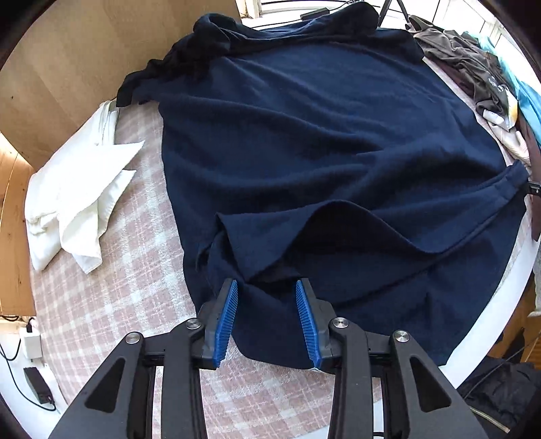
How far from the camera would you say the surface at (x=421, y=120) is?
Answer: Roughly 0.158 m.
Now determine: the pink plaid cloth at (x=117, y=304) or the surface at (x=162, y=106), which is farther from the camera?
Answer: Probably the surface at (x=162, y=106).
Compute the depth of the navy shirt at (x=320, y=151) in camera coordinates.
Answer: It's roughly 0.152 m from the lens.
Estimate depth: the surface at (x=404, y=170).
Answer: About 0.133 m.
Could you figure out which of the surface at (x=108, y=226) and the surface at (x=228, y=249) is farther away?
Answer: I think the surface at (x=108, y=226).
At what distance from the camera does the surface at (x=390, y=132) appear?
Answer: It's roughly 0.152 m from the lens.
